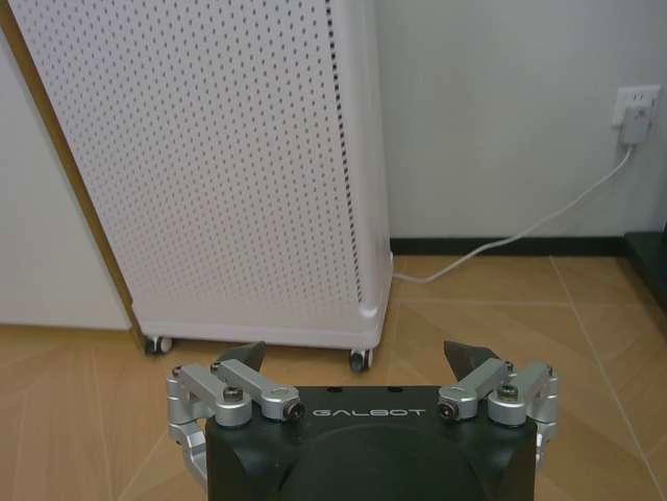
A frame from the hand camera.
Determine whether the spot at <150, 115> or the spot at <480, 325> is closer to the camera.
the spot at <150, 115>
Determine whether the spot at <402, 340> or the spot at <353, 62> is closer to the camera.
the spot at <353, 62>
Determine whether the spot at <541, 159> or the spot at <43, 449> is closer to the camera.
the spot at <43, 449>
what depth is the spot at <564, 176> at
about 104.5 centimeters
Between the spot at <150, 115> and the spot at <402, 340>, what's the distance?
about 67.1 centimeters
